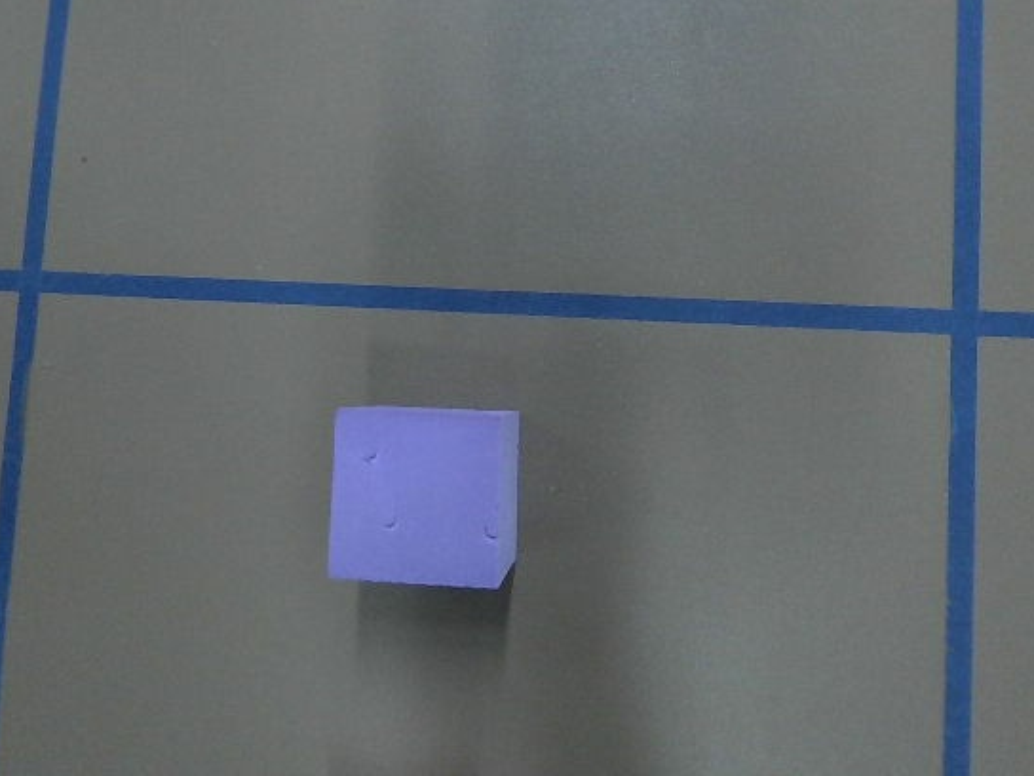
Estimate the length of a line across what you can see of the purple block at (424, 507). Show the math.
Physical size ≈ 6.1 cm
Edges: (421, 583), (428, 408)
Apparent size = √((428 - 421)² + (583 - 408)²) = 175 px
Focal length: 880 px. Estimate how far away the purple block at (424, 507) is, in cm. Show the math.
Distance from the camera = focal length × physical size / apparent size = 880 × 6.1 / 175 = 30.7 cm
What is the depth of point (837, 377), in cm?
35.4
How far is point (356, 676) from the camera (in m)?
0.367
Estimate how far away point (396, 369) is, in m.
0.376
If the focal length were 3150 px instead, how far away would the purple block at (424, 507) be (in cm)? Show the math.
Distance from the camera = focal length × physical size / apparent size = 3150 × 6.1 / 175 = 109.8 cm
